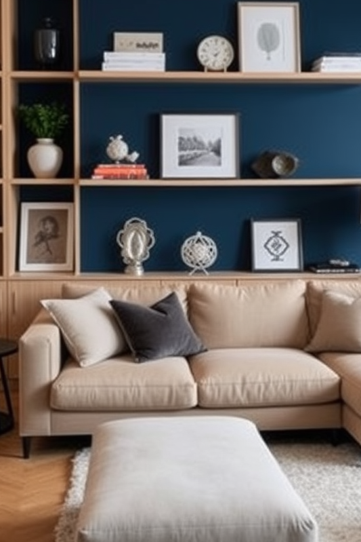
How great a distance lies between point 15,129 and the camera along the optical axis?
5.07m

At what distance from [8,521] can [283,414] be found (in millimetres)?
1372

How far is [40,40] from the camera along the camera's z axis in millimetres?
4823

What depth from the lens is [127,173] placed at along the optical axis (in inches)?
190

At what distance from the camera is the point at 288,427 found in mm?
3817

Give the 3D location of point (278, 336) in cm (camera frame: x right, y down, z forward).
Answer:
(55, 36, 434)

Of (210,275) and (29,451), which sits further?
(210,275)

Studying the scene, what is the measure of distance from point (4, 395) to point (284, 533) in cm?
294

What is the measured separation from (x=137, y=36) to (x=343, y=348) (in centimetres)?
231

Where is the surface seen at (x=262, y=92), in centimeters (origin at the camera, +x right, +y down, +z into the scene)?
(54, -116, 499)

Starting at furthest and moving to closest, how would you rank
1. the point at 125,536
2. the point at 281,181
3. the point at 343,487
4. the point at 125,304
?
the point at 281,181, the point at 125,304, the point at 343,487, the point at 125,536

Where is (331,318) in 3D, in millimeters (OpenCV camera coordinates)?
(807, 252, 4146)

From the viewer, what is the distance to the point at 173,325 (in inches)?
160

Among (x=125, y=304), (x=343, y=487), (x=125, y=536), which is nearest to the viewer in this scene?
(x=125, y=536)

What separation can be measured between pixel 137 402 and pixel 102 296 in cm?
76

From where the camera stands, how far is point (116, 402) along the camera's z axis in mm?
3698

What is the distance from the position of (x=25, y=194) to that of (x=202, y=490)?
3.22 m

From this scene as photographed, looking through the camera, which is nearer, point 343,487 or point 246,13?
point 343,487

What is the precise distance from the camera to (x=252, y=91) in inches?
196

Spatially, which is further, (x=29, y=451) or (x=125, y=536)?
(x=29, y=451)

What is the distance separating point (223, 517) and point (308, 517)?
9.8 inches

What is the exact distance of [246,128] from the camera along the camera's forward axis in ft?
16.4

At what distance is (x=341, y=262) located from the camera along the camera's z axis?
193 inches
